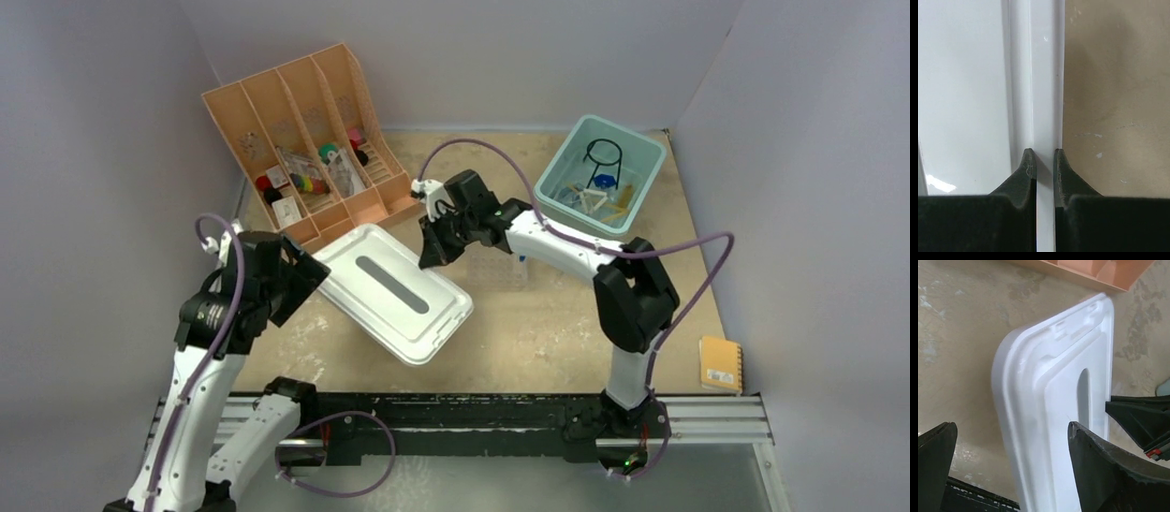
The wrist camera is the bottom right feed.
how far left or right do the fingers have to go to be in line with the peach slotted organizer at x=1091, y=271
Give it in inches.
right: 4.8
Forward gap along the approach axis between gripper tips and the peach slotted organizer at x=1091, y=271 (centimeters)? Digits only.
31.1
